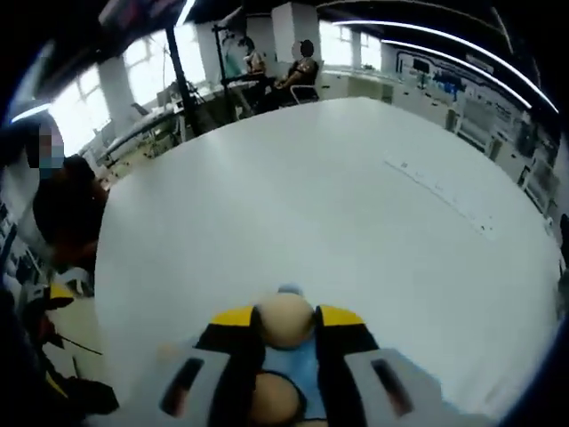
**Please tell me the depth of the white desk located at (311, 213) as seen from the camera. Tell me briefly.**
9.9 inches from the camera.

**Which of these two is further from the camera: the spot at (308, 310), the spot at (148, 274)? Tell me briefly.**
Probably the spot at (148, 274).

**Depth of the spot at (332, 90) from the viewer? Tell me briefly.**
Close to 101.6 inches.

